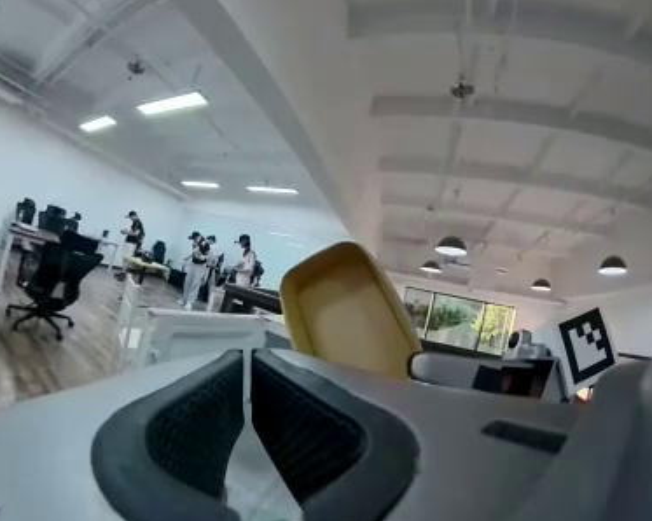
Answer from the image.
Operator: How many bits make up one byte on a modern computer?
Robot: Eight bits
Operator: The container at (348,308) or the surface at (109,193), which one's closer?
Robot: The nearer one is the container at (348,308).
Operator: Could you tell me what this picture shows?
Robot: A gripper with dark fingers is in front of a yellow tray in a bright, white-walled room, with people, office chairs and a window in the background.
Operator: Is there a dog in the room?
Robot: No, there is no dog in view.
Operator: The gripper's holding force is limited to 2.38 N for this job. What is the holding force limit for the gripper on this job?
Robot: 2.38 N
Operator: For this image, determine the depth of the surface at (367,147). Roughly is fine.
Robot: It's 13 feet away.
Operator: Please report the distance between the lens and the surface at (387,93). Roughly is fine.
Robot: About 11 feet.
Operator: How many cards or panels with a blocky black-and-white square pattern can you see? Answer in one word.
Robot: One
